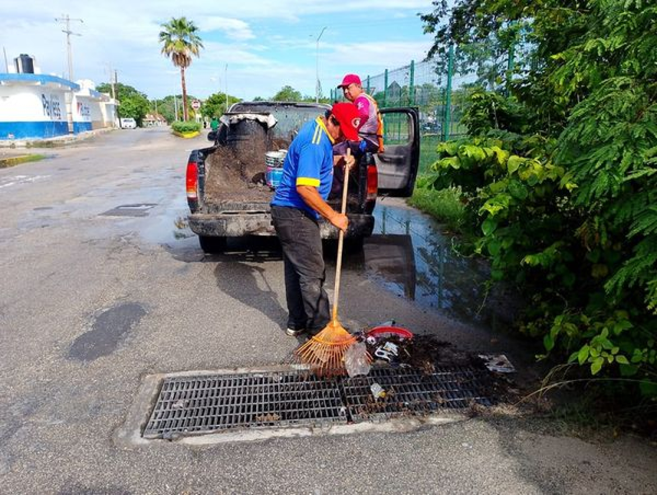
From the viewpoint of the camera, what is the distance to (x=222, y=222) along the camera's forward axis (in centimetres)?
571

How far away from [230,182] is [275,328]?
2.98 m

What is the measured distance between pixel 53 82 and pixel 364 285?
3675cm

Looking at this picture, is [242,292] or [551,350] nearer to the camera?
[551,350]

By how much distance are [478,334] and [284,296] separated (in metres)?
1.90

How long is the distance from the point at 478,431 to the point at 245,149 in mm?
5212

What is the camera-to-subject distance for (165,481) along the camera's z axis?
8.39 feet

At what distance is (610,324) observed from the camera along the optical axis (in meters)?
2.74

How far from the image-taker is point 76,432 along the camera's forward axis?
9.64 feet

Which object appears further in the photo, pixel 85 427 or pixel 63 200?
pixel 63 200

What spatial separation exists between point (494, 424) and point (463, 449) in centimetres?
31

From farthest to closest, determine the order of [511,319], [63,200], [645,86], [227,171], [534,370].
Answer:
1. [63,200]
2. [227,171]
3. [511,319]
4. [534,370]
5. [645,86]

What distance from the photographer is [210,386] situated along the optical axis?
3.45m

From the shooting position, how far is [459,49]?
10180mm

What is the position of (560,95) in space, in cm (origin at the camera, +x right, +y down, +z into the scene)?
(152, -100, 343)

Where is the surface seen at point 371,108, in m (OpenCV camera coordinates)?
(0.49, -1.57, 5.85)

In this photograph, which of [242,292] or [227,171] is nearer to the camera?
[242,292]

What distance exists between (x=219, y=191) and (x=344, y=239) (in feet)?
5.57

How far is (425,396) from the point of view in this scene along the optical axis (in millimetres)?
3334

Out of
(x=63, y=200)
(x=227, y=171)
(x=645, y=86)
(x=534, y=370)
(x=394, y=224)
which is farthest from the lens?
(x=63, y=200)

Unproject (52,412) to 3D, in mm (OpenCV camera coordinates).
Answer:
(-1670, 996, 3150)

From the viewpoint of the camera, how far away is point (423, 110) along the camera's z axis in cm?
1193

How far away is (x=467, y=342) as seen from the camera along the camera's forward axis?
413 cm
